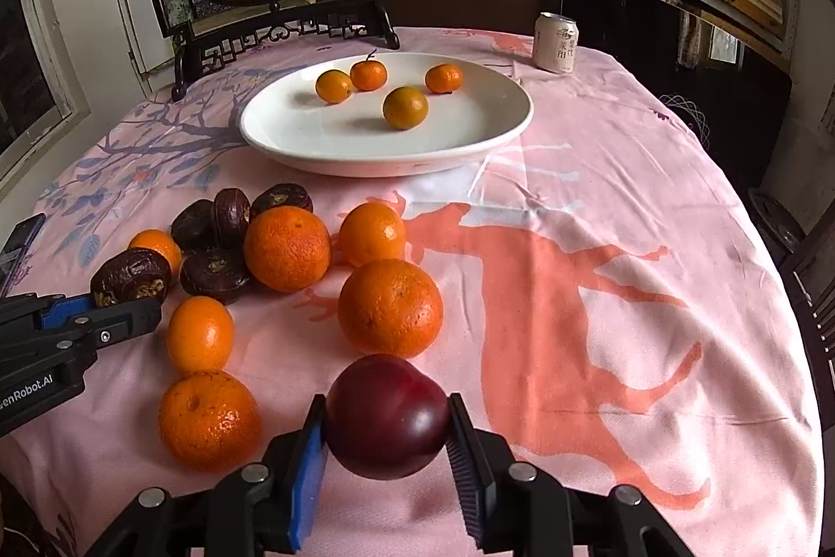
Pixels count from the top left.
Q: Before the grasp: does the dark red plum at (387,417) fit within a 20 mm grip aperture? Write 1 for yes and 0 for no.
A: 0
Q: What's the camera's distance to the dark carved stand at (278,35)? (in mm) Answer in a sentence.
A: The range from the camera to the dark carved stand at (278,35) is 470 mm.
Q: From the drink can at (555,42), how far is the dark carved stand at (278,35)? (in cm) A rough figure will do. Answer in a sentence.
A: The Euclidean distance from the drink can at (555,42) to the dark carved stand at (278,35) measures 45 cm.
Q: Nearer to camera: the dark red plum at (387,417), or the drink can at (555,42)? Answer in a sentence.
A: From the camera's viewpoint, the closer of the dark red plum at (387,417) and the drink can at (555,42) is the dark red plum.
